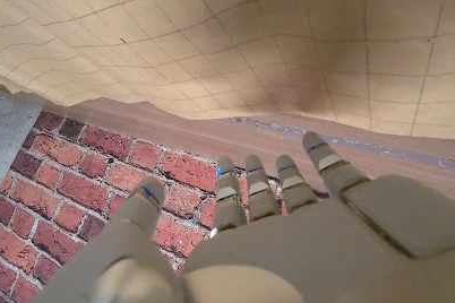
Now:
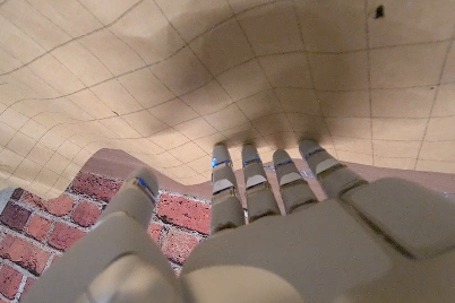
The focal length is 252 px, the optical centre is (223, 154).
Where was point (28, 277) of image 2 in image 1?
[40, 220]
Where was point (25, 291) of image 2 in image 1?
[37, 233]
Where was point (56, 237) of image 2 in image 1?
[65, 186]
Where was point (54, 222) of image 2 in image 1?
[63, 171]
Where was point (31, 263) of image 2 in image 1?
[42, 208]
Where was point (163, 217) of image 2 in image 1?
[167, 173]
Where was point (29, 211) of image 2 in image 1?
[40, 160]
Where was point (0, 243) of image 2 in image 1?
[13, 188]
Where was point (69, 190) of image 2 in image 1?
[77, 142]
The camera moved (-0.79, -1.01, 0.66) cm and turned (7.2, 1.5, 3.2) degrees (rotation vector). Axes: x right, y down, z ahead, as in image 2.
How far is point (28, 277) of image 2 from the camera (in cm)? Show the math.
Same point in image 1: (40, 220)
Lens distortion: small, but non-square pixels can throw off triangulation
Depth by eye ≈ 65.3 cm
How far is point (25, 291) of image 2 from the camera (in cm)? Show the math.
Same point in image 1: (37, 233)
Lens distortion: small, but non-square pixels can throw off triangulation
Depth by eye ≈ 63.9 cm
